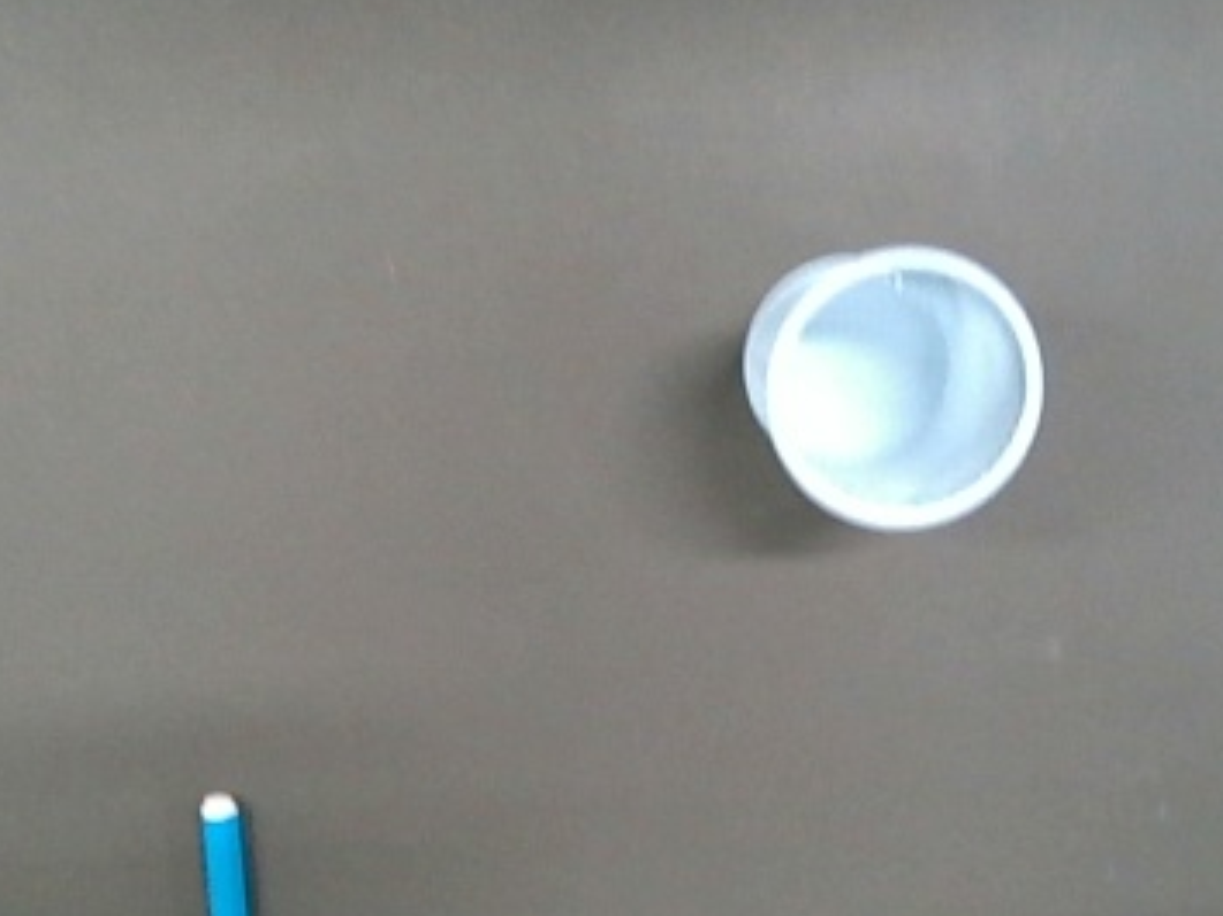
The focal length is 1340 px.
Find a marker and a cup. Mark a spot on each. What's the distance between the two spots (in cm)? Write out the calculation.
Marker: pixel (219, 817), depth ≈ 56.4 cm
Cup: pixel (893, 364), depth ≈ 52.5 cm
Offset in the image plane ≈ 33.1 cm
Depth offset = 56.4 - 52.5 = 3.9 cm
Straight-line distance = √(offset in the image plane² + depth offset²) = √(33.1² + 3.9²) = 33.3 cm
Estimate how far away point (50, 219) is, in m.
0.54
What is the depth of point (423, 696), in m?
0.56
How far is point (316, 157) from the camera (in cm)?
52.7
